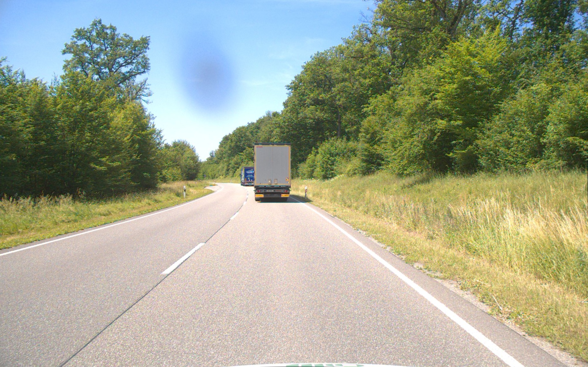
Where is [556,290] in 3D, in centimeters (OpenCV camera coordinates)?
(380, 155, 731)

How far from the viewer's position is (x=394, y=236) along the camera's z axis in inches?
539

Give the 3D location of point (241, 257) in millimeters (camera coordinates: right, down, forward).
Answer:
(-1146, 1477, 9876)

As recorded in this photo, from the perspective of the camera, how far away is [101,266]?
29.0 feet

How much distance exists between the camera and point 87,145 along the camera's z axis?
36.9m

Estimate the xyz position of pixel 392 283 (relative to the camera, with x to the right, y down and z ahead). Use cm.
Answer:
(142, 148, 749)

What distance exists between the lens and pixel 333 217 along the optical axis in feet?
68.7

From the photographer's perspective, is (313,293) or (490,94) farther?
(490,94)

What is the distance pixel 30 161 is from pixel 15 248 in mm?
20200

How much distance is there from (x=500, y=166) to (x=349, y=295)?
16662 mm

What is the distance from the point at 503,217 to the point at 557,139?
687 centimetres

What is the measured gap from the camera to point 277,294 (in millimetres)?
6763

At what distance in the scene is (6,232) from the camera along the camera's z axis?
14.7 metres

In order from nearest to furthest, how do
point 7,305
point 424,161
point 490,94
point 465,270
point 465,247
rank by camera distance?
point 7,305, point 465,270, point 465,247, point 490,94, point 424,161

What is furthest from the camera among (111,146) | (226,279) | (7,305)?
(111,146)

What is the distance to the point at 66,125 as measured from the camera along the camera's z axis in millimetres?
31451

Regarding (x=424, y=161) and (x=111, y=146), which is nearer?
(x=424, y=161)

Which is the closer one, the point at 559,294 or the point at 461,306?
the point at 461,306

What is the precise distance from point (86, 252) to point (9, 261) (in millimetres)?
1661

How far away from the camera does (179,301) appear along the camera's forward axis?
249 inches

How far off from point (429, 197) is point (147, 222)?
1201cm

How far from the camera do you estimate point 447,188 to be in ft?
69.4

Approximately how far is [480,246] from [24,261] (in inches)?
367
